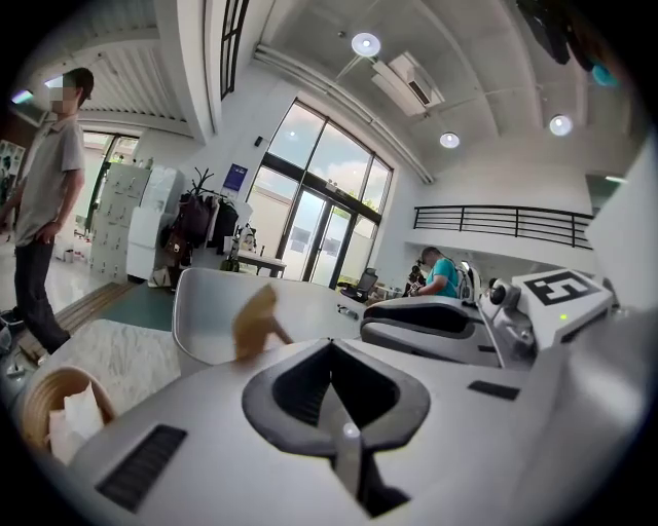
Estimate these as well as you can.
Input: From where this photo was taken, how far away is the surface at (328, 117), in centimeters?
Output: ~315.1 cm
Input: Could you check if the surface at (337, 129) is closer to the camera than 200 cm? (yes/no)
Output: no
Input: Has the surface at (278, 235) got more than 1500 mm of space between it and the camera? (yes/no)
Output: yes
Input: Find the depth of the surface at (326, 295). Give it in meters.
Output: ~0.444 m
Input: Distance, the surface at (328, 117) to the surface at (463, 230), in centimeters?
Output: ~476.0 cm
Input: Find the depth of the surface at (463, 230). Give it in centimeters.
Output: ~352.7 cm
